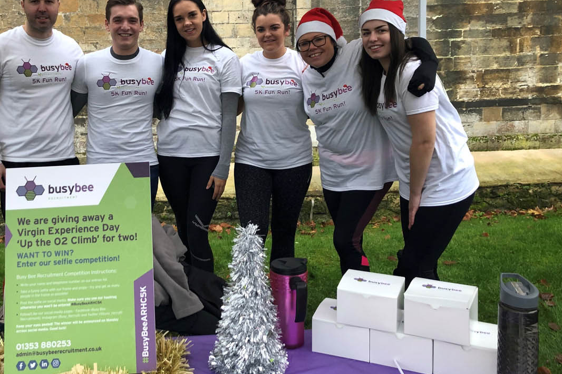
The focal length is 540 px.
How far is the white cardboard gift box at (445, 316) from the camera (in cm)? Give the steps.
Edge pixels: (403, 311), (477, 311)
Physical size ≈ 19.0 cm
Size in the image = 477 - 403 = 74 px
Distance from the camera = focal length × physical size / size in the image = 540 × 19.0 / 74 = 138.6 cm
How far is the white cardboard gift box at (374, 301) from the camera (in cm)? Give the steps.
Edge pixels: (336, 301), (403, 301)
Physical size ≈ 18.1 cm
Size in the image = 403 - 336 = 67 px
Distance from the camera = focal length × physical size / size in the image = 540 × 18.1 / 67 = 145.9 cm
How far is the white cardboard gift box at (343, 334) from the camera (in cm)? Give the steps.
Edge pixels: (334, 299), (334, 356)
Physical size ≈ 15.7 cm
Size in the image = 356 - 299 = 57 px
Distance from the camera = focal length × physical size / size in the image = 540 × 15.7 / 57 = 148.7 cm
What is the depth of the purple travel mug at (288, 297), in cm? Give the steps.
Edge pixels: (288, 257), (288, 348)
Physical size ≈ 26.0 cm
Size in the image = 348 - 257 = 91 px
Distance from the camera = focal length × physical size / size in the image = 540 × 26.0 / 91 = 154.3 cm
